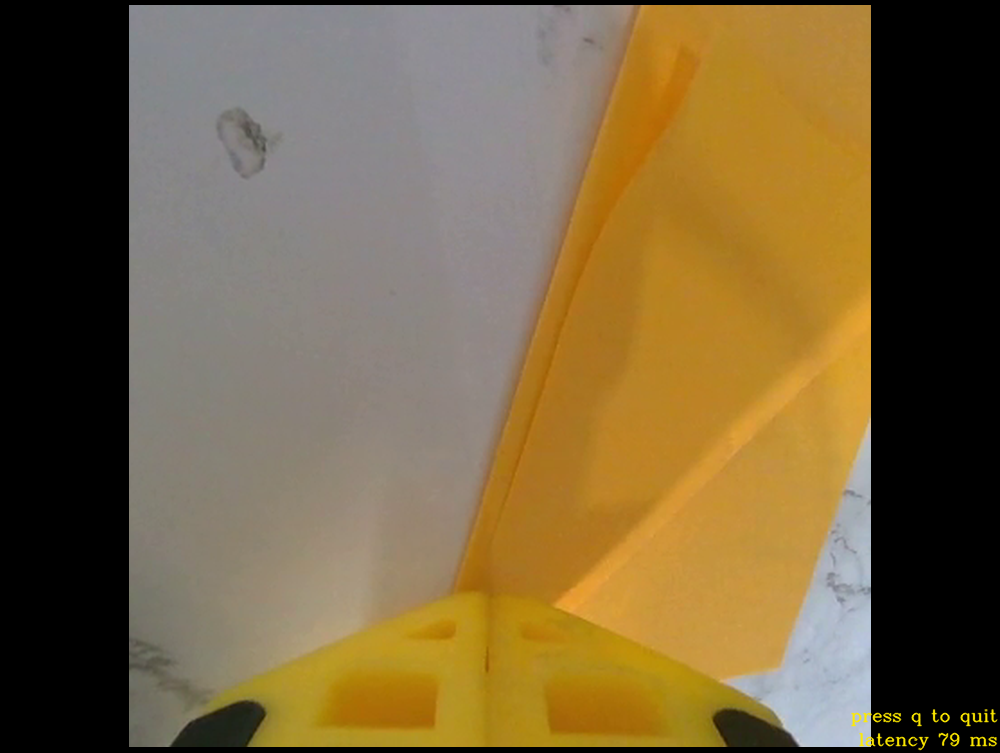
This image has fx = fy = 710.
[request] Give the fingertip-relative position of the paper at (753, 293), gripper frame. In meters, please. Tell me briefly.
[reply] 0.040 m to the right, 0.036 m up and 0.036 m forward.
